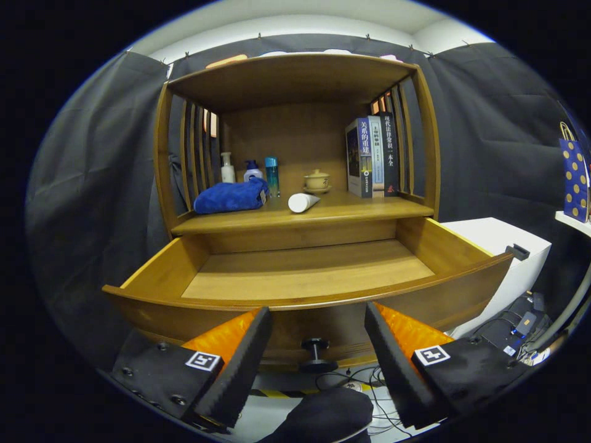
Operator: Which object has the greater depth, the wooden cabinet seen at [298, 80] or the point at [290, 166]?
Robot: point at [290, 166]
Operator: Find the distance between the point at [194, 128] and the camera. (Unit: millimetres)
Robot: 443
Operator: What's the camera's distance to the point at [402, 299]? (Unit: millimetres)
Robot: 149
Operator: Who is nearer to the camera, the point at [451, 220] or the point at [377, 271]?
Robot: point at [377, 271]
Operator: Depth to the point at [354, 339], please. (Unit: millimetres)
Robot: 161
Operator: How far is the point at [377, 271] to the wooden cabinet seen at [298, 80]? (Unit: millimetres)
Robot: 568
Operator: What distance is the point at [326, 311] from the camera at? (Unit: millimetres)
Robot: 150
